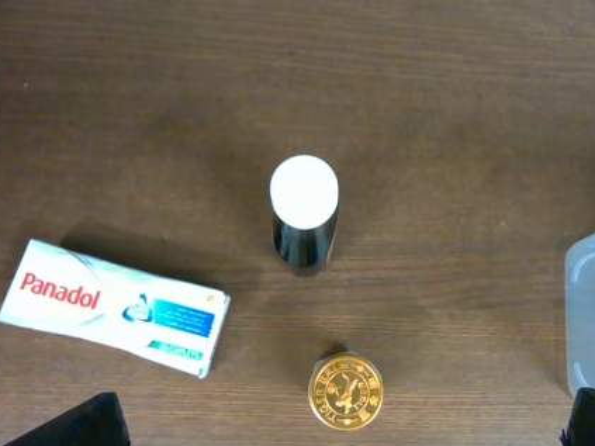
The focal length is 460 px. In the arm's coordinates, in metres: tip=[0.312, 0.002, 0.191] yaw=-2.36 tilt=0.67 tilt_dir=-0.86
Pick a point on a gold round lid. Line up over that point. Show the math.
Gold round lid: at (345, 381)
Spot straight below the gripper: (332, 378)
Gap right in the image: about 0.006 m
Gap up in the image: about -0.002 m
Image right, in the arm's axes = (cos(yaw), sin(yaw)) = (cos(-2.36), sin(-2.36)) = (-0.710, -0.704)
Image up, in the arm's axes = (-sin(yaw), cos(yaw)) = (0.704, -0.710)
Move = gap right * image right + gap up * image up = 0.006 * (-0.710, -0.704) + (-0.002) * (0.704, -0.710) = (-0.006, -0.003) m
Target = tip + move = (0.312, 0.002) + (-0.006, -0.003) = (0.306, -0.001) m
Length of the move = sqrt((-0.006)^2 + (-0.003)^2) = 0.007 m
Lined up before moving (within 0.02 m)? 0.007 < 0.02, so yes
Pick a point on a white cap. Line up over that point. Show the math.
White cap: at (304, 180)
Spot straight below the gripper: (332, 378)
Gap right in the image: about -0.015 m
Gap up in the image: about 0.087 m
Image right, in the arm's axes = (cos(yaw), sin(yaw)) = (cos(-2.36), sin(-2.36)) = (-0.710, -0.704)
Image up, in the arm's axes = (-sin(yaw), cos(yaw)) = (0.704, -0.710)
Move = gap right * image right + gap up * image up = -0.015 * (-0.710, -0.704) + 0.087 * (0.704, -0.710) = (0.072, -0.051) m
Target = tip + move = (0.312, 0.002) + (0.072, -0.051) = (0.384, -0.049) m
Length of the move = sqrt(0.072^2 + (-0.051)^2) = 0.088 m
Lined up before moving (within 0.02 m)? 0.088 >= 0.02, so no
